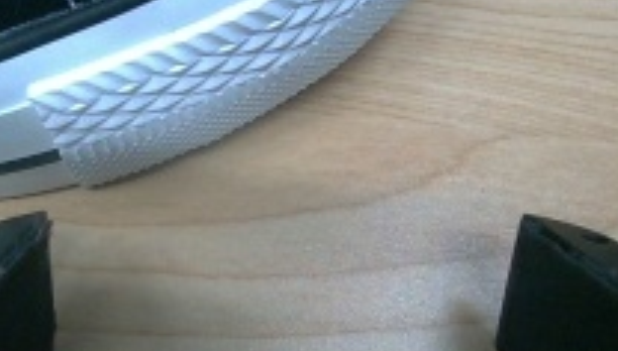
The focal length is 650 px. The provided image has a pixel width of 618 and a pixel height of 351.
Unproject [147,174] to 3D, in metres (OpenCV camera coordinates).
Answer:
(-0.030, 0.000, 0.118)

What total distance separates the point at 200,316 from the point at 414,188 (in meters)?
0.047

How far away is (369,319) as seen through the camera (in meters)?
0.109

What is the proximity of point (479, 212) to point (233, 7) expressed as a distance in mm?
59

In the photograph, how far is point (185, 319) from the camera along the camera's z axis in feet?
0.343

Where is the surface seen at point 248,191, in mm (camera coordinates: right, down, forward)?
(-11, 3, 119)

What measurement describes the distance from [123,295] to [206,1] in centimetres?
4.9

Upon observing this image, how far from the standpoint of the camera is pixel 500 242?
0.120 meters

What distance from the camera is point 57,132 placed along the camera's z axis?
0.310ft

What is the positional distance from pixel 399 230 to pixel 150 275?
0.148 ft

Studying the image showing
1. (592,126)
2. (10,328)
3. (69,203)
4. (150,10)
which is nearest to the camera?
(10,328)

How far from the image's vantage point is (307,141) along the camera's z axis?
0.127m

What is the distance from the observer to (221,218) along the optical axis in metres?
0.116

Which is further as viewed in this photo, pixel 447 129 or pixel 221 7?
pixel 447 129

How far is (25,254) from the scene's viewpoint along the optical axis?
2.95 inches

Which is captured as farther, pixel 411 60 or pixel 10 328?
pixel 411 60

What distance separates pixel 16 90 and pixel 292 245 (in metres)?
0.053

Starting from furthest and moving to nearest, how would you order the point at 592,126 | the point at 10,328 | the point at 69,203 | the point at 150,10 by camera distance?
the point at 592,126 > the point at 69,203 > the point at 150,10 > the point at 10,328

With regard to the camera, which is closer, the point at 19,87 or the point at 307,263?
the point at 19,87

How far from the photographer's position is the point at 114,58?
0.092m

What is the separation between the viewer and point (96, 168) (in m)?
0.106

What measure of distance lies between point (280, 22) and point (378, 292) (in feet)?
0.156

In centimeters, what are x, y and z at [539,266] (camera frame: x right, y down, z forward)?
(2.9, 1.2, 8.7)
